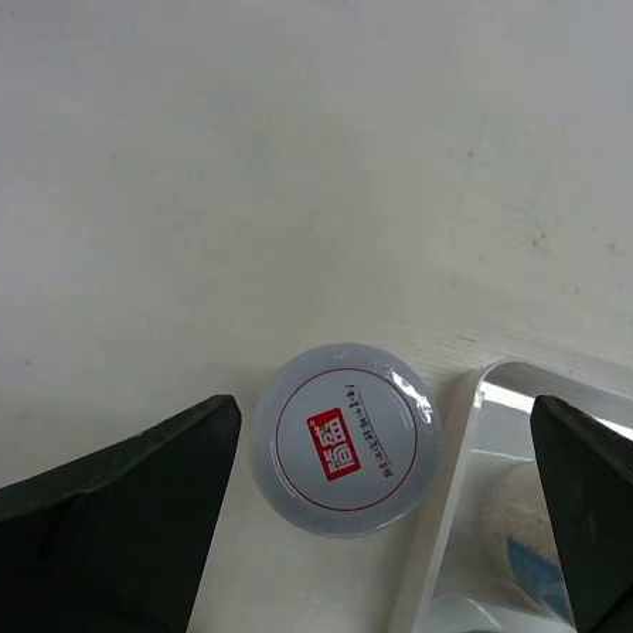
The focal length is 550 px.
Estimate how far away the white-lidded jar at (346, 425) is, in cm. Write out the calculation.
Physical size ≈ 5.9 cm
Edges: (346, 344), (346, 535)
Apparent size = 535 - 344 = 191 px
Distance from the camera = focal length · physical size / apparent size = 550 · 5.9 / 191 = 17.0 cm
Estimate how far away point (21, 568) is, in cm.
6.7
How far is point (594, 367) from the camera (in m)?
0.291
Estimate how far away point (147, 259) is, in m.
0.263
